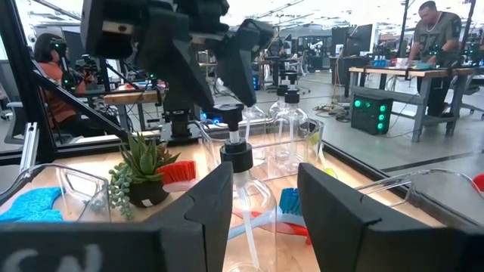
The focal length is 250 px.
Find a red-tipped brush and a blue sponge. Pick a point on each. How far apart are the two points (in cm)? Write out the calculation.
Red-tipped brush: pixel (178, 177), depth ≈ 39.4 cm
Blue sponge: pixel (31, 208), depth ≈ 42.0 cm
Gap across the image ≈ 26.8 cm
Depth gap = 42.0 − 39.4 = 2.6 cm
Total distance = √(gap across the image² + depth gap²) = √(26.8² + 2.6²) = 26.9 cm
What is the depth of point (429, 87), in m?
2.798
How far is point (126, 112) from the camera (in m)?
2.289
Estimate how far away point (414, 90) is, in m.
3.128
